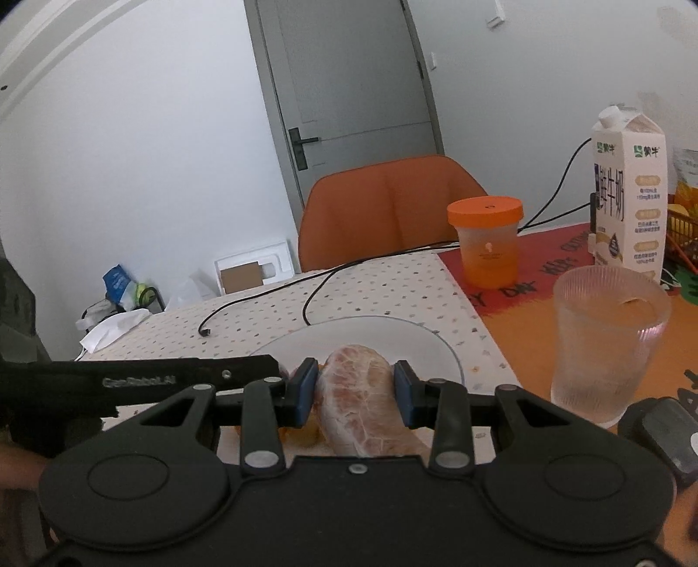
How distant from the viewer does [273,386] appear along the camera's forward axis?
9.3 centimetres

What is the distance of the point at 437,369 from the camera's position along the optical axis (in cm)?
24.0

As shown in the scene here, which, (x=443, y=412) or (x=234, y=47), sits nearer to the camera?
(x=443, y=412)

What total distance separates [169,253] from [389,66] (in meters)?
1.642

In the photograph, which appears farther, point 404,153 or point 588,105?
point 404,153

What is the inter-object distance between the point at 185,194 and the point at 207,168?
197 mm

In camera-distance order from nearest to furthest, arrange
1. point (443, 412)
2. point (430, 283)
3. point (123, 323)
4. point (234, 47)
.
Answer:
point (443, 412) < point (430, 283) < point (123, 323) < point (234, 47)

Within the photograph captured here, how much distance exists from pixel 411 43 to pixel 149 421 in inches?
75.68

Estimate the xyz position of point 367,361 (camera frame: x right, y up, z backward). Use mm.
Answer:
(4, -29, -125)

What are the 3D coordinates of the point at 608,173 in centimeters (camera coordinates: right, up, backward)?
(26.6, 12.1, -25.3)

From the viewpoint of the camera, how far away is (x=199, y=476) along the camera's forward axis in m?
0.047

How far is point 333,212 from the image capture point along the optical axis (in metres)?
0.737

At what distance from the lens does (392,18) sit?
4.313 ft

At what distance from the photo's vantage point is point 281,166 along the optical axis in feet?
5.208

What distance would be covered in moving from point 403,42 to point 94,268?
2.385 metres

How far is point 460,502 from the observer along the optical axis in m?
0.044

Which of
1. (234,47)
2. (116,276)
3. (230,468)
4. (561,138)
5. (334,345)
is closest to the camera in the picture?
(230,468)

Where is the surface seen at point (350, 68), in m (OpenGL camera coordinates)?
(-0.039, 1.145, -1.425)

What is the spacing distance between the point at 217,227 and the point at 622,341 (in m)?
1.854

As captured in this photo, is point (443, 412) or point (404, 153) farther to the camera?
point (404, 153)

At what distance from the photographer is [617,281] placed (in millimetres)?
181

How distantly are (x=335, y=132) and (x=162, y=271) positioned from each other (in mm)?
1316

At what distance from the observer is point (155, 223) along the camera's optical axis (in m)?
1.633
